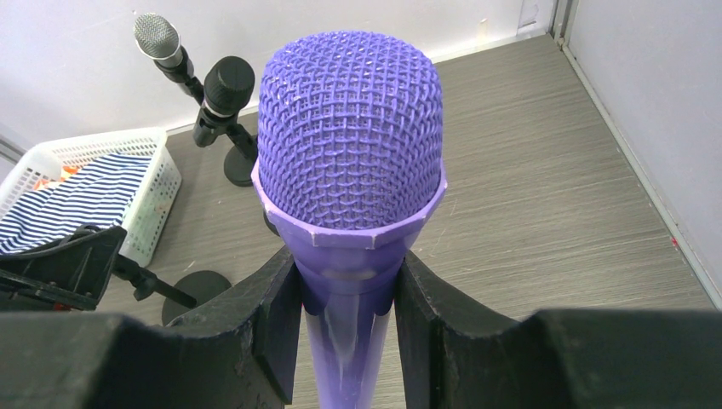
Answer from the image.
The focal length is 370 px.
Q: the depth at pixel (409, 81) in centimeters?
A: approximately 7.8 cm
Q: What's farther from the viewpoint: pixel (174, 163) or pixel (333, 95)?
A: pixel (174, 163)
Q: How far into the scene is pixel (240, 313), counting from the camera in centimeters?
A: approximately 8.0 cm
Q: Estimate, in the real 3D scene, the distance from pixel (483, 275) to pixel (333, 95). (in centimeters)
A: approximately 44.2 cm
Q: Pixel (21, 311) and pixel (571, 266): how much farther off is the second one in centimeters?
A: approximately 14.5 cm
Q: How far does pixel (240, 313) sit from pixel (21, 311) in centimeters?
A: approximately 34.2 cm
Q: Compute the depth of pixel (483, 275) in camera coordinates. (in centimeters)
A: approximately 47.0 cm
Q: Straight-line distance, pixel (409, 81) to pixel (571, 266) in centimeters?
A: approximately 45.7 cm
